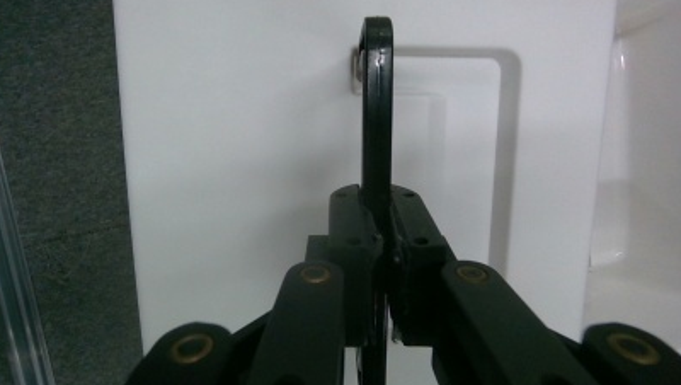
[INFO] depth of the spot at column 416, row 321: 0.082 metres
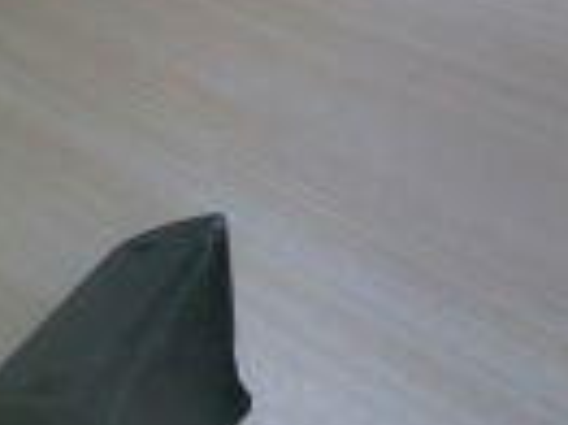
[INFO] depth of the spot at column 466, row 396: 0.172 metres
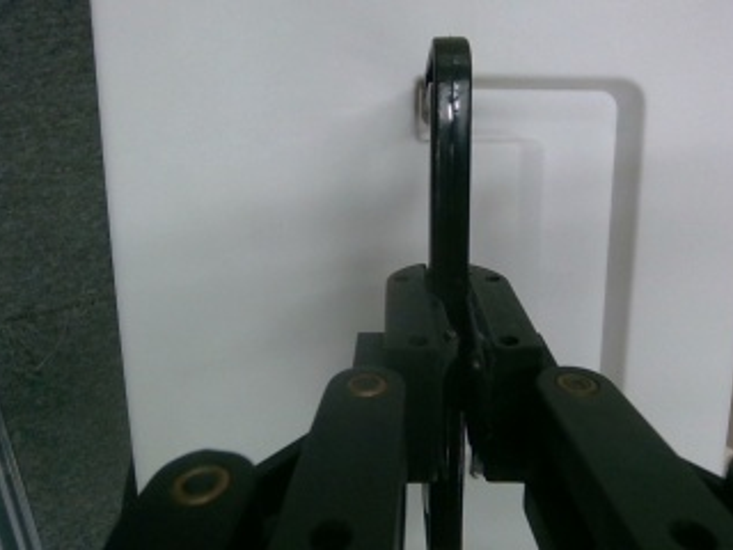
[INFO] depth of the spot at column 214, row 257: 0.178 metres
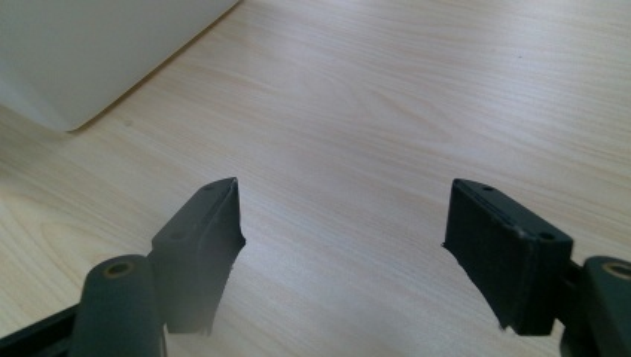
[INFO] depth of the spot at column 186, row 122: 0.232 metres
